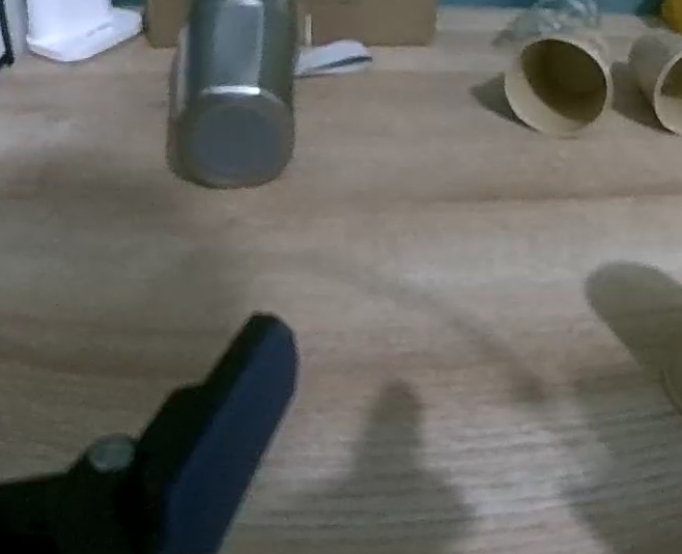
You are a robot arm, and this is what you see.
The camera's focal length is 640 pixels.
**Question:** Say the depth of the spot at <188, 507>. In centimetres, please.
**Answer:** 8.4

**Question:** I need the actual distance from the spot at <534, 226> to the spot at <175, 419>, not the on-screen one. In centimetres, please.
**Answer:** 28.5

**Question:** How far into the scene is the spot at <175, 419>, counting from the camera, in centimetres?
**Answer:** 9.4

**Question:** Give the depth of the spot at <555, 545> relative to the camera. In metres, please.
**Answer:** 0.207

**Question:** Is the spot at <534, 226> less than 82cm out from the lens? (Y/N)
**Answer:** Y.

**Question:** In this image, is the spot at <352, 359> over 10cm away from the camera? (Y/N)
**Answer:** Y.

